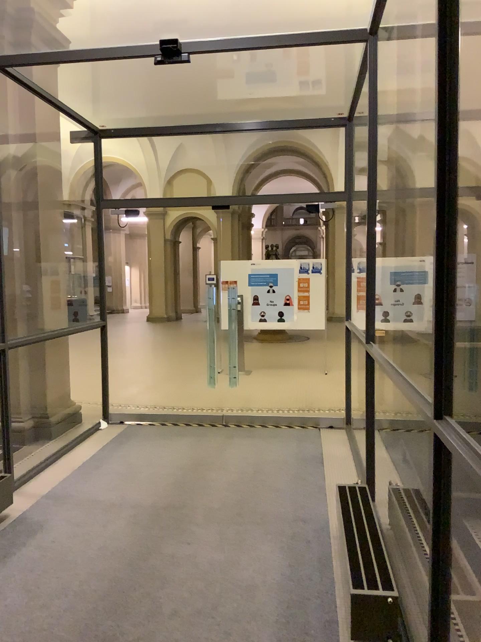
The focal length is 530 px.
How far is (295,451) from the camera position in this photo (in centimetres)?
483

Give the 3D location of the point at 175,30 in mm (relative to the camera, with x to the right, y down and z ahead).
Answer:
(-428, -1893, 3553)

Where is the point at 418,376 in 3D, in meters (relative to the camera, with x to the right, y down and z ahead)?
(0.79, 0.28, 2.36)

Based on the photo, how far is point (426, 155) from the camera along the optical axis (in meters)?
4.99

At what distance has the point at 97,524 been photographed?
3.47m

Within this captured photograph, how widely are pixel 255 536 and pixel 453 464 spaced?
1.86m

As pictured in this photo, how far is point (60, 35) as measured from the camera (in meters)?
3.55

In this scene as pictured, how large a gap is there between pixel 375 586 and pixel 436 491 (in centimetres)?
80

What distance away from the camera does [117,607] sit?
8.53 feet

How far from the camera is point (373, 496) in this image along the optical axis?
10.3 feet

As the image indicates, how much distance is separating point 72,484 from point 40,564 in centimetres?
115

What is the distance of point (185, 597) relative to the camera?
2.68 m

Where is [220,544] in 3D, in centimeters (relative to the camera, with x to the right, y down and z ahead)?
(-11, 138, 319)

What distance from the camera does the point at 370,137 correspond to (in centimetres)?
358

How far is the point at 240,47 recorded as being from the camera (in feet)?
12.2
